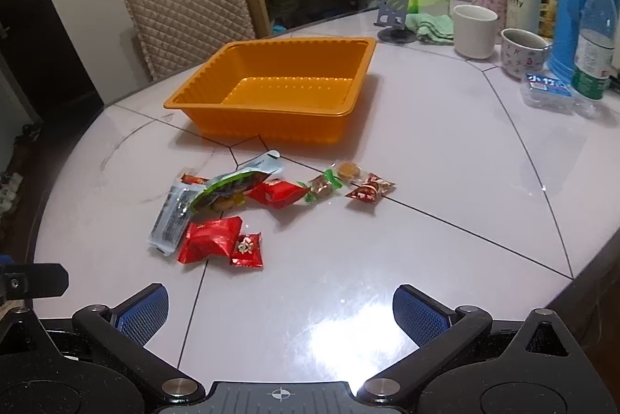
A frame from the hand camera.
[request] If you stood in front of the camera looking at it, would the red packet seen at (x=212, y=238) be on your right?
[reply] yes
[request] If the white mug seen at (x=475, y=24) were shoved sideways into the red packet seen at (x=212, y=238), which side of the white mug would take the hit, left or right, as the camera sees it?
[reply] left
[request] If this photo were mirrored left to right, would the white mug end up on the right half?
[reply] no
